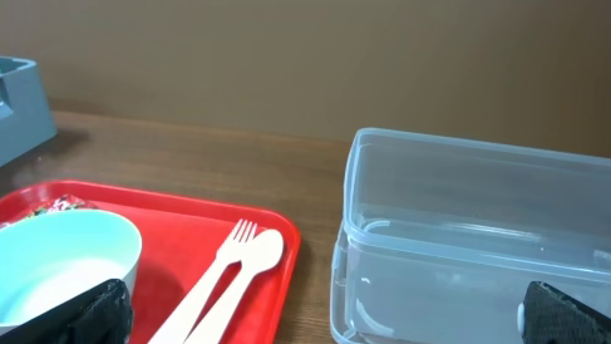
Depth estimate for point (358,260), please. Point (358,260) sits about 26.5 cm away.
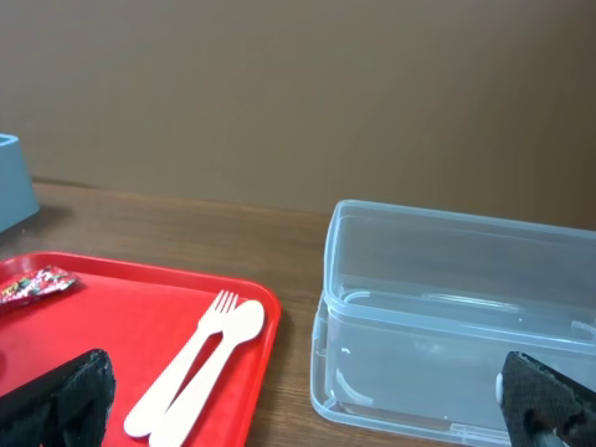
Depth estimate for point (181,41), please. Point (181,41) sits about 53.1 cm away.
